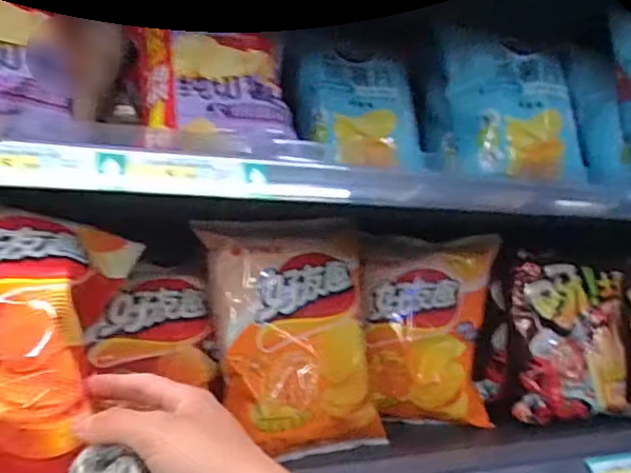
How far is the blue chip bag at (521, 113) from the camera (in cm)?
67.0
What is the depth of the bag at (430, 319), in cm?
65.3
